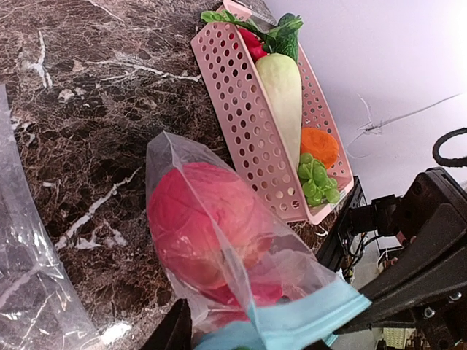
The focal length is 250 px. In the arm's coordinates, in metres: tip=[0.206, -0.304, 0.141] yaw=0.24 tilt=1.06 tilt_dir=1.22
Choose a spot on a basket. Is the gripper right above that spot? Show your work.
Basket: pixel (242, 107)
Where the gripper would land: (233, 308)
Gap right in the image ≈ 0.097 m
Gap up in the image ≈ 0.193 m
Image right, in the arm's axes = (cos(yaw), sin(yaw)) = (cos(0.24), sin(0.24)) = (0.971, 0.238)
Image up, in the arm's axes = (-sin(yaw), cos(yaw)) = (-0.238, 0.971)
Move = gap right × image right + gap up × image up = 0.097 × (0.971, 0.238) + 0.193 × (-0.238, 0.971) = (0.048, 0.210) m
Goal = tip + move = (0.206, -0.304) + (0.048, 0.210) = (0.254, -0.094) m
Length of the move = √(0.048² + 0.210²) = 0.215 m
Lined up (within 0.02 m)? 0.215 ≥ 0.02, so no
